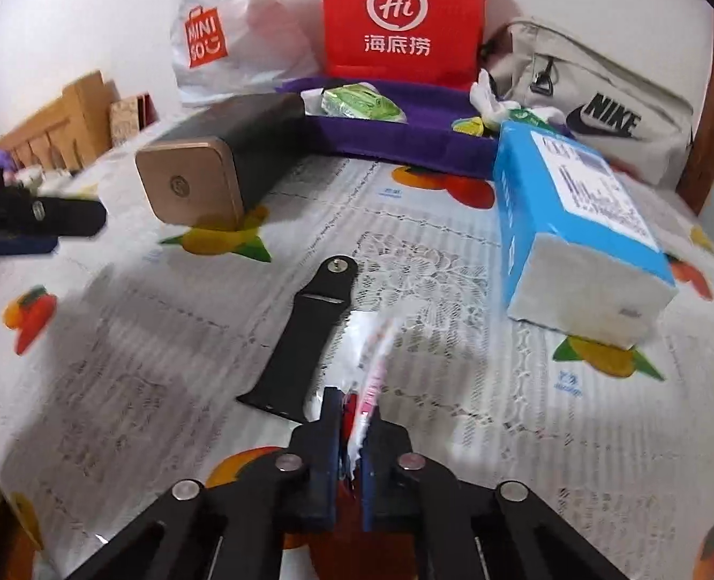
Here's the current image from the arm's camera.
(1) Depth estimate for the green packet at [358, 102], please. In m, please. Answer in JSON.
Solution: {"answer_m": 0.283}
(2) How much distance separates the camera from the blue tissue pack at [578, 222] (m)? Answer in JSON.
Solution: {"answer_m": 0.121}
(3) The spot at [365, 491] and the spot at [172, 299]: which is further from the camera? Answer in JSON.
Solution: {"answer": "spot at [172, 299]"}
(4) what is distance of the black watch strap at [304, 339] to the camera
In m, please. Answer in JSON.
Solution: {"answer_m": 0.146}
